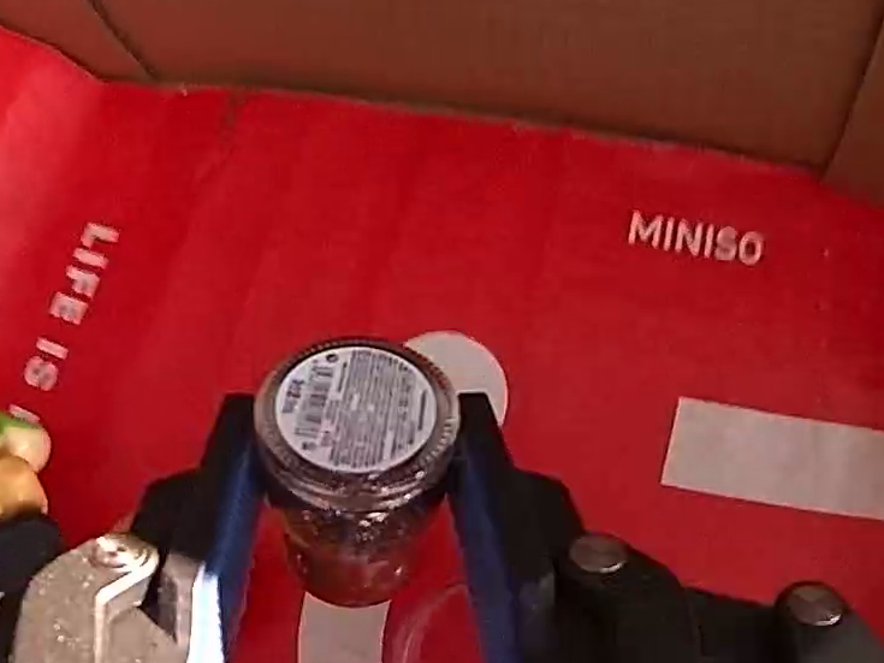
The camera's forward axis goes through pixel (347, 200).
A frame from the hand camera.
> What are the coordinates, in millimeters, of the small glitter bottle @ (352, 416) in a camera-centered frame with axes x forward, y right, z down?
108, 0, 28
